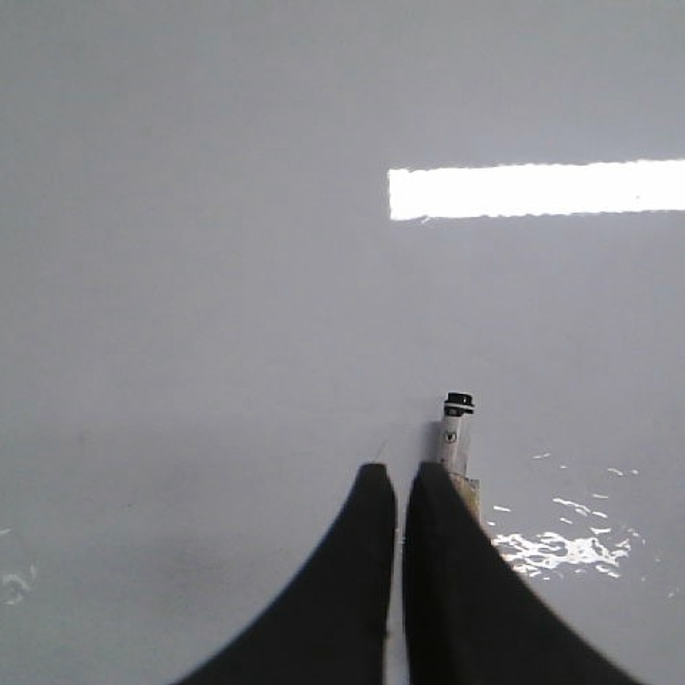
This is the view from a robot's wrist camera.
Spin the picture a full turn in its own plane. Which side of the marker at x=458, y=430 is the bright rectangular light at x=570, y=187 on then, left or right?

right

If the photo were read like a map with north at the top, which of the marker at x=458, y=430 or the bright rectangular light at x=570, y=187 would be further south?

the marker

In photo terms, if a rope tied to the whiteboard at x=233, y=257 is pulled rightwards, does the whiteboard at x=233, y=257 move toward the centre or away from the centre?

toward the centre

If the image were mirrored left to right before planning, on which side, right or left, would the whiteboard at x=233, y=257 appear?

right

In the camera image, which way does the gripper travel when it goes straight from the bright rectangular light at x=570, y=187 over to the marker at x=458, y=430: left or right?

left

